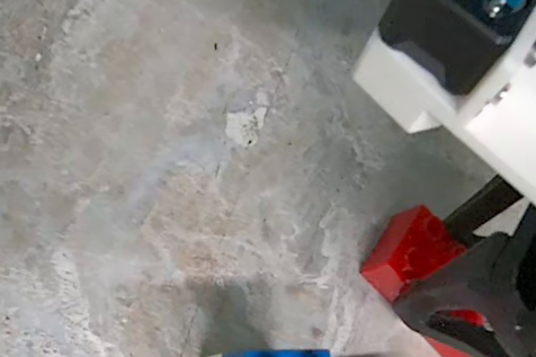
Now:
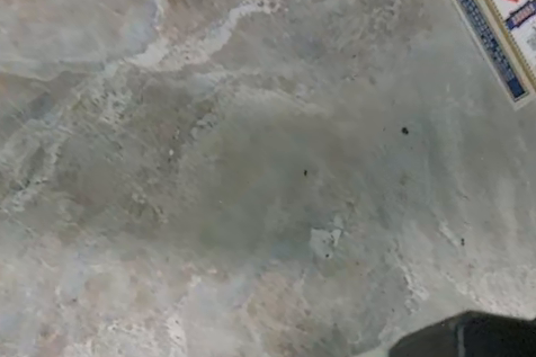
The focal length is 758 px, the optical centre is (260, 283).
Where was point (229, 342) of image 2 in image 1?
[131, 267]
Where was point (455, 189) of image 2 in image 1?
hidden
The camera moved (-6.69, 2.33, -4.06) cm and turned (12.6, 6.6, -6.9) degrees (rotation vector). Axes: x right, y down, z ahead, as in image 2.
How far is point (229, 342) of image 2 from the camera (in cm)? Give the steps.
Match in image 1: (131, 267)
Lens distortion: small
Without the rotation = (131, 267) rotated by (-12.6, -6.6, 6.9) degrees = (28, 416)
Disparity in x = 28 - 229 = -201 px
Pixels from centre = 28 - 260 = -232 px
Depth = (focal length * move right - pixels from centre * move ahead) / disparity = (758 * (-6.69) - (-232) * (-4.06)) / (-201) = (-5071.02 - 941.92) / (-201) = -6012.94 / (-201) = 29.9 cm
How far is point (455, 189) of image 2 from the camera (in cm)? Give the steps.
Match in image 1: hidden, so can't triangulate
Depth by eye ≈ 40.1 cm
